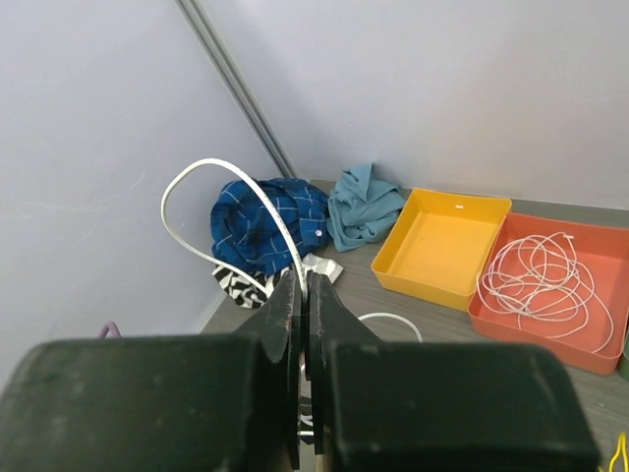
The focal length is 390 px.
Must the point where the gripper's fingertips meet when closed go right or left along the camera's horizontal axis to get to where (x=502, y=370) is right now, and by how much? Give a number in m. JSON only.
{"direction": "right", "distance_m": 0.019}

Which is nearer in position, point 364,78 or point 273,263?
point 364,78

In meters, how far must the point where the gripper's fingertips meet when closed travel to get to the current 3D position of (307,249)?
0.66

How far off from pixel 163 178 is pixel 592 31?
72.6cm

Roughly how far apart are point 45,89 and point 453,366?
75.4 centimetres

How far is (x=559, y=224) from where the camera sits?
0.59m

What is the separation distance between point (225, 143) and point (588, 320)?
75.7cm

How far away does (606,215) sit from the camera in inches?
24.74

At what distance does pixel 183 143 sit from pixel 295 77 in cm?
26.7

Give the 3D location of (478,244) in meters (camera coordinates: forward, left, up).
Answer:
(0.690, -0.292, -0.016)

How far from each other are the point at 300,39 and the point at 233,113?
0.26 meters

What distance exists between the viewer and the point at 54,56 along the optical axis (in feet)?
1.97

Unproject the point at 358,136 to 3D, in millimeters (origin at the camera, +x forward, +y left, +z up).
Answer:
(807, -89, 208)

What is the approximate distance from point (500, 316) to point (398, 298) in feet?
0.55

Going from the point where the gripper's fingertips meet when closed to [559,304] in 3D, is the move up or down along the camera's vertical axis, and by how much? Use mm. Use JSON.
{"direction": "down", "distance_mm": 84}

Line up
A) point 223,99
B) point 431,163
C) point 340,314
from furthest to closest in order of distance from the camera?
point 223,99
point 431,163
point 340,314

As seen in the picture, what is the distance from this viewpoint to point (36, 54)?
1.909ft

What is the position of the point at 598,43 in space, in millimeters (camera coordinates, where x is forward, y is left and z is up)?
(466, -345, 234)

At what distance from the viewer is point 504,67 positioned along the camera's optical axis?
544mm

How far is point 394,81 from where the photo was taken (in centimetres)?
65.5

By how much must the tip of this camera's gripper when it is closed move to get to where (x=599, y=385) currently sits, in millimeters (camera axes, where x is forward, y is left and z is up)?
(336, -363, -174)

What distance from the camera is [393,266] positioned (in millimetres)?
729

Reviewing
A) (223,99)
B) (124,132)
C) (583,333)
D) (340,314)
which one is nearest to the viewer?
(340,314)

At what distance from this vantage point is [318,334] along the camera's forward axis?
0.276 ft

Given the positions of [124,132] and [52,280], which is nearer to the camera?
[52,280]

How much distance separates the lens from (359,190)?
0.76m

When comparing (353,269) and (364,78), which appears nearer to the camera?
(364,78)
